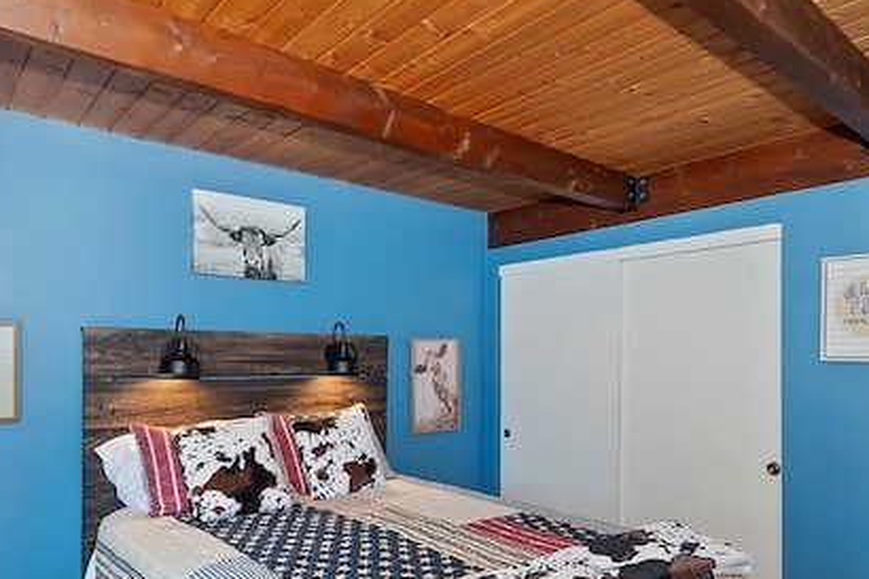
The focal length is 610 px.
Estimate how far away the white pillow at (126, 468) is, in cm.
265.6
